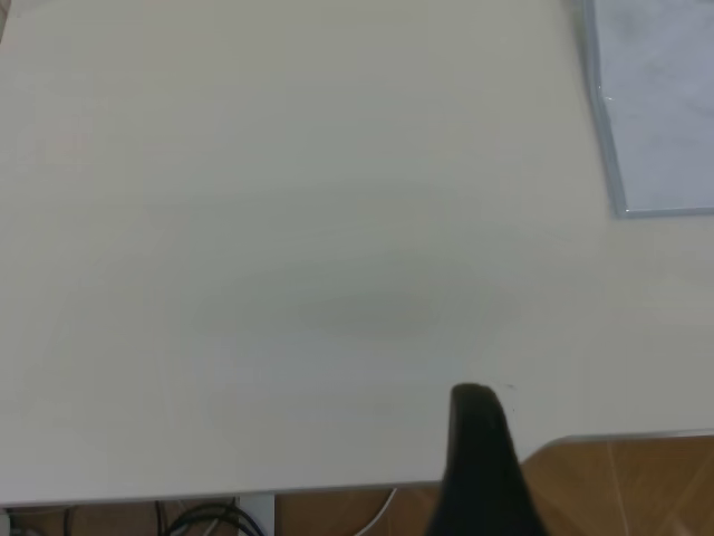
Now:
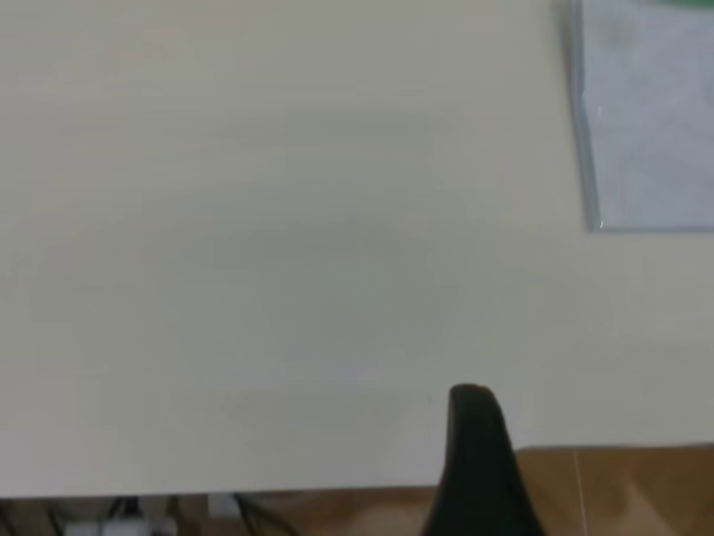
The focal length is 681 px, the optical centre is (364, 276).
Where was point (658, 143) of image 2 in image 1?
[680, 130]
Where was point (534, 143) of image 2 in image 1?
[553, 134]
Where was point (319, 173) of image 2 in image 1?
[336, 169]
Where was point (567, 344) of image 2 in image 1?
[597, 330]
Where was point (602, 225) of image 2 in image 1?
[628, 211]
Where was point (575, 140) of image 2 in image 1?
[594, 129]
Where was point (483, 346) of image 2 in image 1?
[509, 334]
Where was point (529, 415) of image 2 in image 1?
[561, 403]
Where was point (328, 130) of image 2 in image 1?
[344, 128]
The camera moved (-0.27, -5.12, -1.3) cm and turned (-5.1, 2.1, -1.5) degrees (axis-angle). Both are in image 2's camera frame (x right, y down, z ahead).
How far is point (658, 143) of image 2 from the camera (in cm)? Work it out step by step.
In image 1: (680, 130)
Lens distortion: small
Without the rotation = (680, 130) rotated by (5.1, -2.1, 1.5) degrees = (661, 76)
Disparity in y = 76 - 143 = -67 px
Pixels from centre = 76 - 276 = -200 px
Depth = (focal length × move down - pixels from centre × move ahead) / disparity = (681 × (-5.12) - (-200) × (-1.3)) / (-67) = (-3486.72 - 260) / (-67) = -3746.72 / (-67) = 55.9 cm
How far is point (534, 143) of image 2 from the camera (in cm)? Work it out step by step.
In image 1: (553, 134)
Lens distortion: small
Without the rotation = (553, 134) rotated by (5.1, -2.1, 1.5) degrees = (535, 76)
Disparity in y = 76 - 143 = -67 px
Pixels from centre = 76 - 276 = -200 px
Depth = (focal length × move down - pixels from centre × move ahead) / disparity = (681 × (-5.12) - (-200) × (-1.3)) / (-67) = (-3486.72 - 260) / (-67) = -3746.72 / (-67) = 55.9 cm
